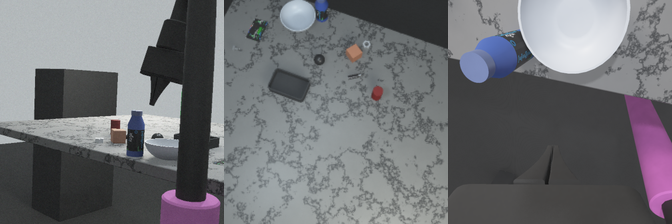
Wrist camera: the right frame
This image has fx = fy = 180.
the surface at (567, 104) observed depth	1.3 m.
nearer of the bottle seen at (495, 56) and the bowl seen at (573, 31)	The bottle.
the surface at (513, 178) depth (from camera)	1.8 m.
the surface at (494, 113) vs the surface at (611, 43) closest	The surface at (611, 43).
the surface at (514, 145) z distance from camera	1.6 m.
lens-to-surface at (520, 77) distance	1.3 m.
